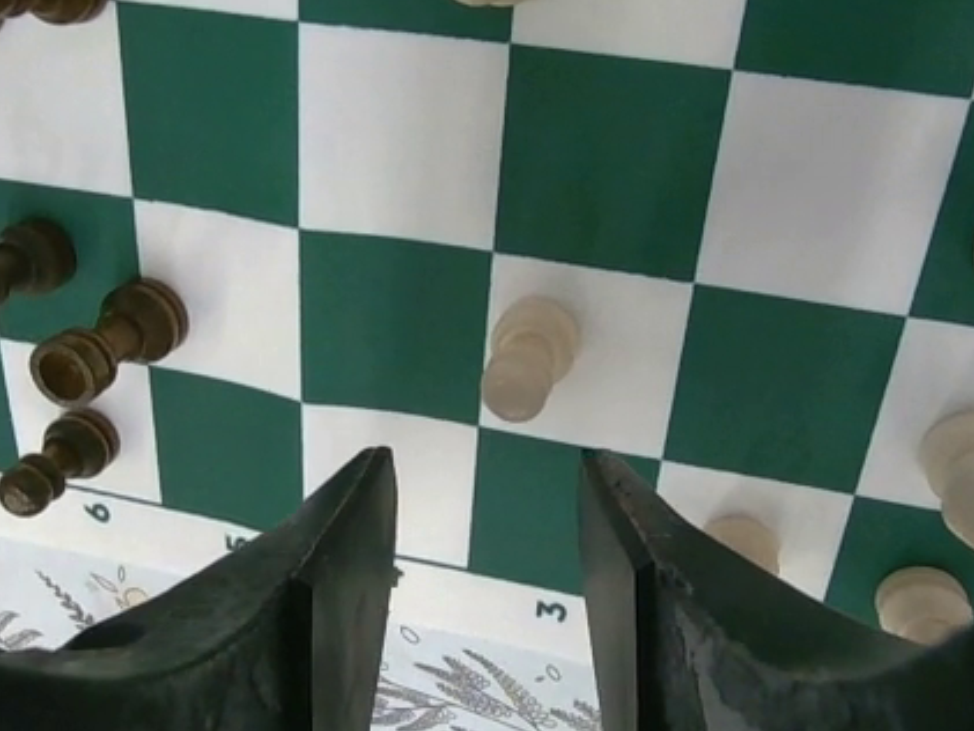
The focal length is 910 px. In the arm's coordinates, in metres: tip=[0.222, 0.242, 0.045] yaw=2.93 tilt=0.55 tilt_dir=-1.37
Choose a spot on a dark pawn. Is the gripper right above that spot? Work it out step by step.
Dark pawn: pixel (31, 260)
Going straight down, the gripper lands at: (522, 394)
Offset right in the image ≈ -0.097 m
Offset up in the image ≈ 0.026 m
Image right, in the arm's axes = (cos(yaw), sin(yaw)) = (cos(2.93), sin(2.93)) = (-0.978, 0.210)
Image up, in the arm's axes = (-sin(yaw), cos(yaw)) = (-0.210, -0.978)
Move = offset right × image right + offset up × image up = -0.097 × (-0.978, 0.210) + 0.026 × (-0.210, -0.978) = (0.089, -0.046) m
Goal = tip + move = (0.222, 0.242) + (0.089, -0.046) = (0.311, 0.196) m
Distance to move = √(0.089² + (-0.046)²) = 0.100 m
Lined up (within 0.02 m)? 0.100 ≥ 0.02, so no
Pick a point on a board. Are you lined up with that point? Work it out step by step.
Board: pixel (746, 137)
Going straight down, the gripper lands at: (522, 394)
Offset right in the image ≈ 0.038 m
Offset up in the image ≈ 0.051 m
Image right, in the arm's axes = (cos(yaw), sin(yaw)) = (cos(2.93), sin(2.93)) = (-0.978, 0.210)
Image up, in the arm's axes = (-sin(yaw), cos(yaw)) = (-0.210, -0.978)
Move = offset right × image right + offset up × image up = 0.038 × (-0.978, 0.210) + 0.051 × (-0.210, -0.978) = (-0.048, -0.042) m
Goal = tip + move = (0.222, 0.242) + (-0.048, -0.042) = (0.174, 0.200) m
Distance to move = √((-0.048)² + (-0.042)²) = 0.064 m
Lined up (within 0.02 m)? 0.064 ≥ 0.02, so no
